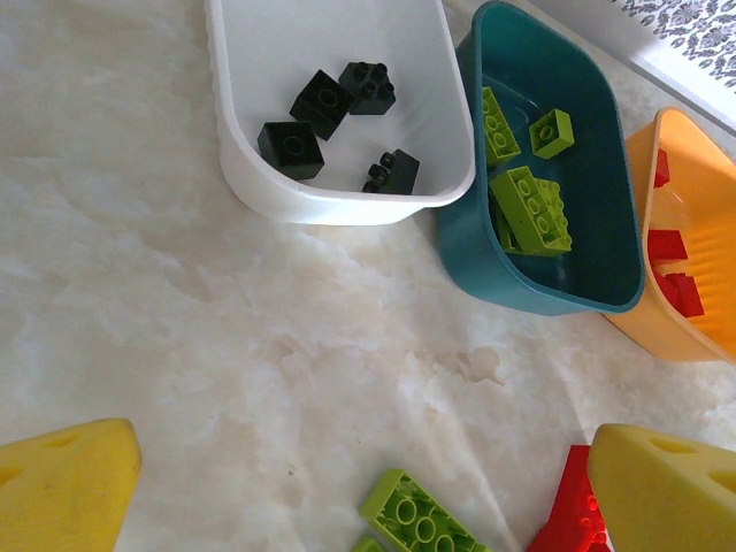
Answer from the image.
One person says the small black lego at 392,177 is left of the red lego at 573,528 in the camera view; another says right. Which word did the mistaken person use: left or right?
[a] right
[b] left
a
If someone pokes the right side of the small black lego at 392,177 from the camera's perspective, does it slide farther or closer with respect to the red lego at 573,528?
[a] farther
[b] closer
a
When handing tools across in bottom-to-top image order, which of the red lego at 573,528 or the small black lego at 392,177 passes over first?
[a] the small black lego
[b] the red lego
b
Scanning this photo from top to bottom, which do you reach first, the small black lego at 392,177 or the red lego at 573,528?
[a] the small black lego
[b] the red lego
a
